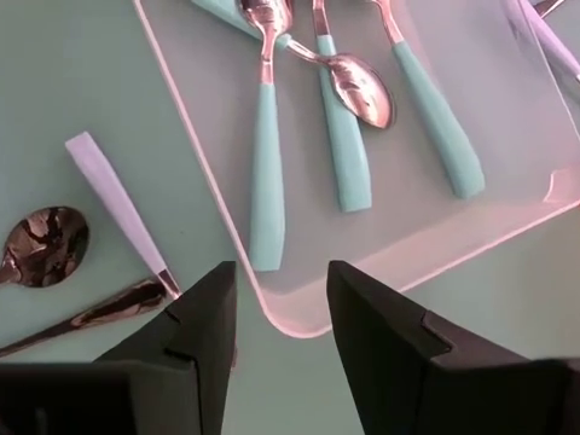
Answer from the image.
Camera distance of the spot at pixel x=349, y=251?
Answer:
Somewhere near 246 millimeters.
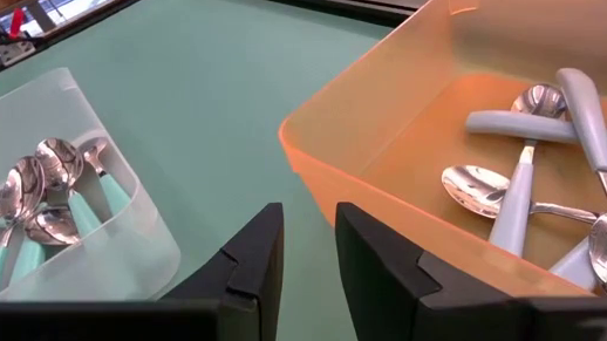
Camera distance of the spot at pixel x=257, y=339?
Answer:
Somewhere near 53 millimeters.
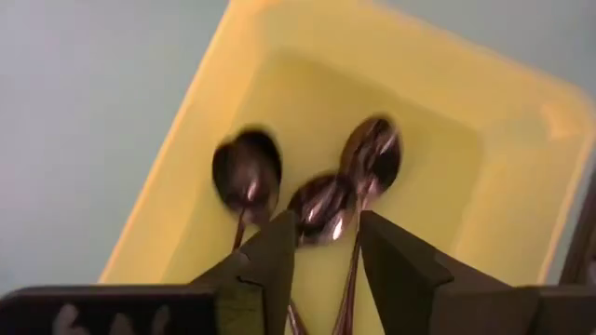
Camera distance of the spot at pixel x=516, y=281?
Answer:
Somewhere near 151 millimeters.
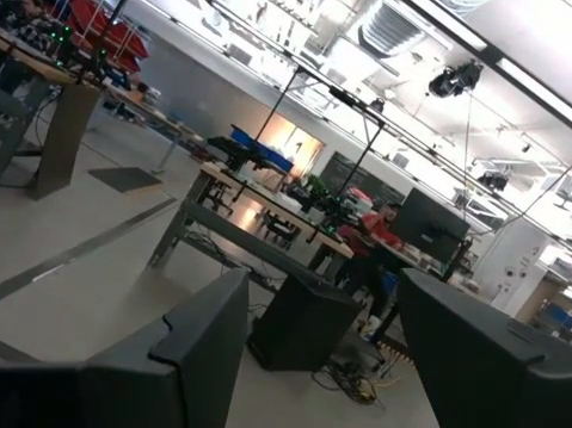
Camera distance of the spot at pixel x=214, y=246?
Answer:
Somewhere near 3031 millimeters.
